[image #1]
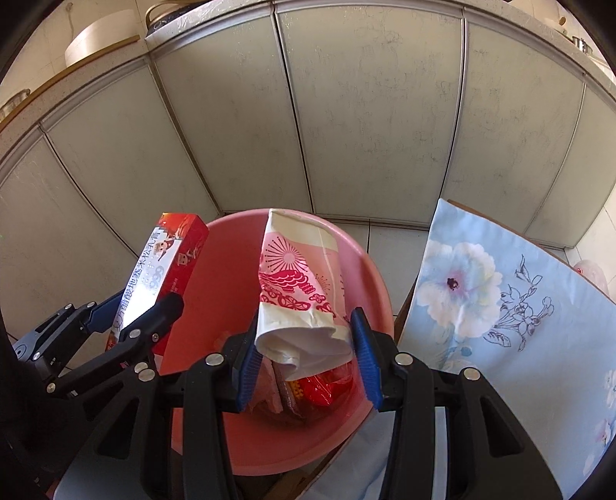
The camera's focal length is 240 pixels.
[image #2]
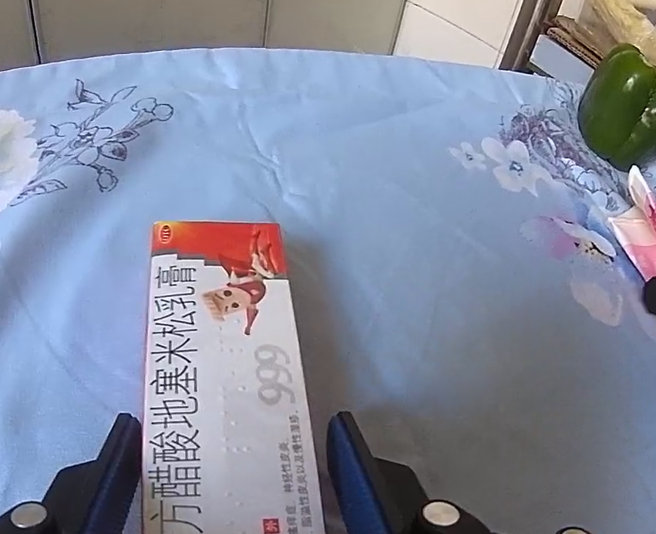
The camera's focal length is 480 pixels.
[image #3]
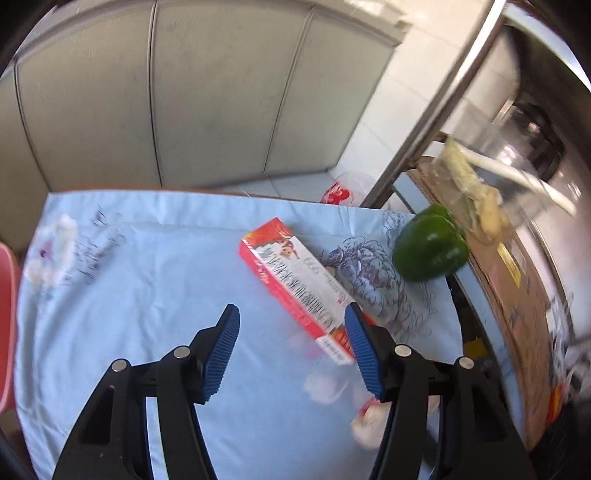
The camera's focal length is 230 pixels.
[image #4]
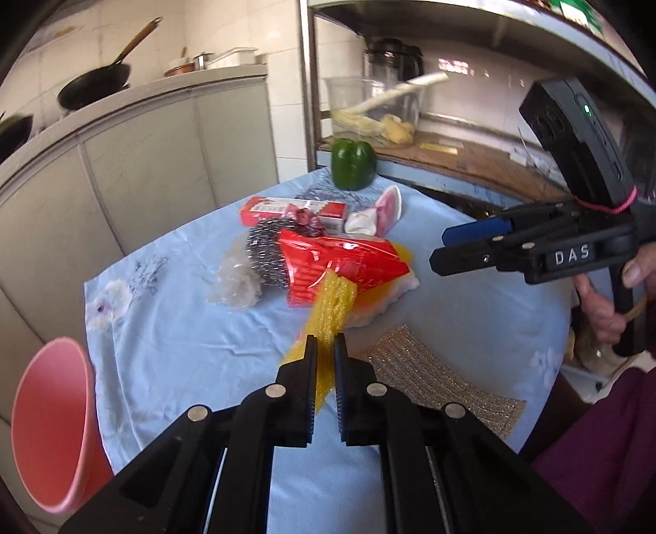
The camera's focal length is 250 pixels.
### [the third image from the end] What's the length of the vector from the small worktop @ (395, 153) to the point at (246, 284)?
approximately 5.2 inches

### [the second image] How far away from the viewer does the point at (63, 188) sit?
approximately 6.6 inches

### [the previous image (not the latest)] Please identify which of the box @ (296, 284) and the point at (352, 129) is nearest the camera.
the box @ (296, 284)

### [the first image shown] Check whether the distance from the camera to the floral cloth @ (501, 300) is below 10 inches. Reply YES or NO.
YES

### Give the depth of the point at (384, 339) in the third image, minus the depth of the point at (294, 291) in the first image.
-1.0 inches

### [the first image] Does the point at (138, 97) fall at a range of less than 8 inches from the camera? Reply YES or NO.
NO

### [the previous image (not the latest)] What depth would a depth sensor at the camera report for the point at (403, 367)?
approximately 2.5 inches

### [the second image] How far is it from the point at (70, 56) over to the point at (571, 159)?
approximately 25.2 inches

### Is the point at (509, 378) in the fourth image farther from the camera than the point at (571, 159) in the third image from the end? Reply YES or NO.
NO

